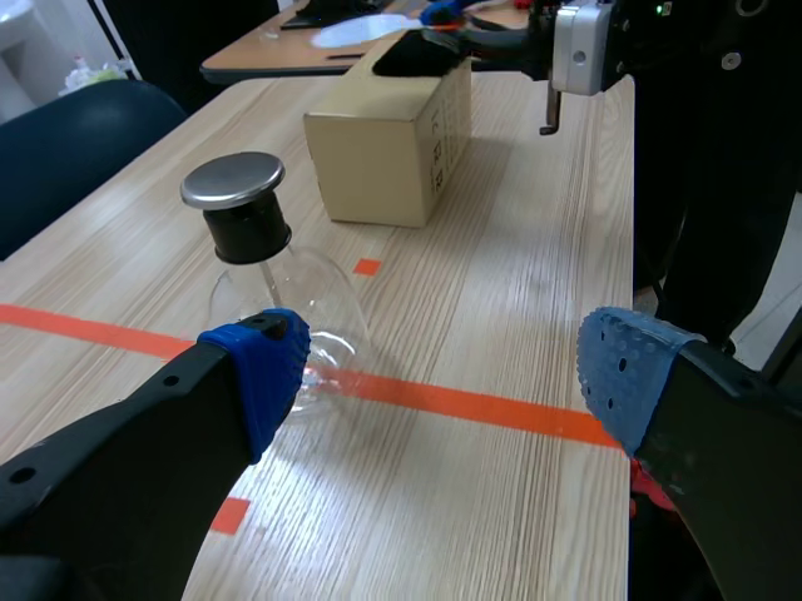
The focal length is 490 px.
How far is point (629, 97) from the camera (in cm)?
56.5
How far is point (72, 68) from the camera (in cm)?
231.7
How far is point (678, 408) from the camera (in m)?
0.091
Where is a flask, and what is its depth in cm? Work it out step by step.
Location: (268, 272)
Edges: (209, 319), (322, 254)
Size in pixels = sqrt((322 - 209)^2 + (319 - 254)^2) = 130 px
Real size ≈ 7.3 cm
Distance from the camera = focal length * real size / size in pixels = 490 * 7.3 / 130 = 27.5 cm
